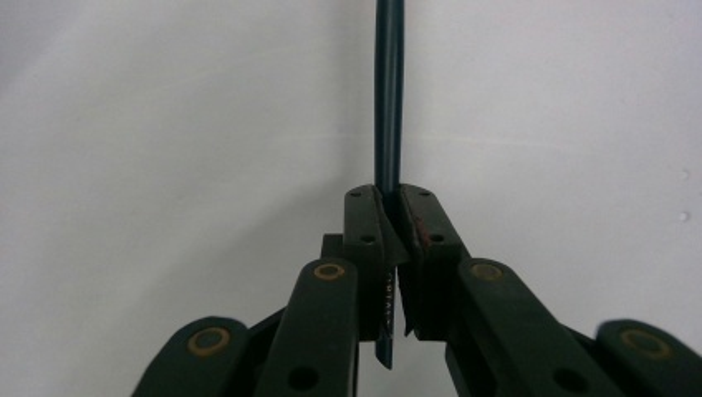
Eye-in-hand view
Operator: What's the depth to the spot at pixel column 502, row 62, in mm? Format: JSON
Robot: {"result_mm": 121}
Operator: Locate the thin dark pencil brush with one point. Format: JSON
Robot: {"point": [388, 91]}
